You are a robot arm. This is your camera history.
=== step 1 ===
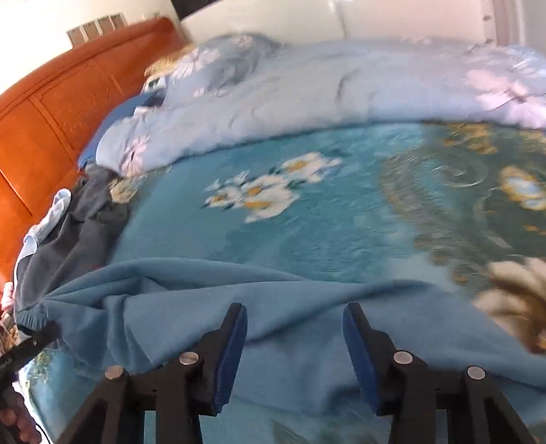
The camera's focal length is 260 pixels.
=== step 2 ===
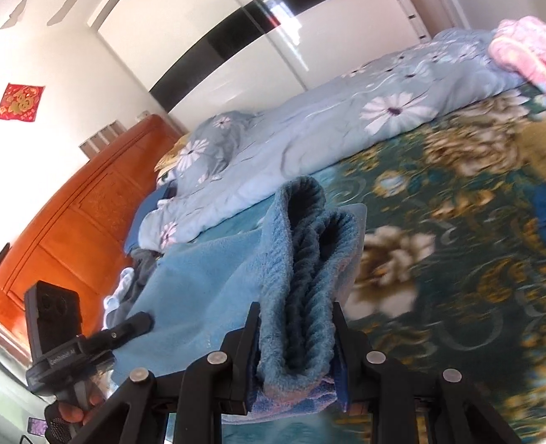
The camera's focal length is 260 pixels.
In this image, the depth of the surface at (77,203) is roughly 104.2 cm.
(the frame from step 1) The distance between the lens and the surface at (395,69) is 46.1 cm.
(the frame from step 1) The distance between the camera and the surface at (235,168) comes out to 48.1 cm.
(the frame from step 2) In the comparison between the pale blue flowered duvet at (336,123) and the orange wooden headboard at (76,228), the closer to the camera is the pale blue flowered duvet.
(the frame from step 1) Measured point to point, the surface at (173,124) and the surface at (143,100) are 36.8 cm apart.
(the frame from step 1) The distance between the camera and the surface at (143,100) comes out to 86.9 cm.
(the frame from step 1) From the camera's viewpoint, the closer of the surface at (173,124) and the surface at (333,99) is the surface at (333,99).
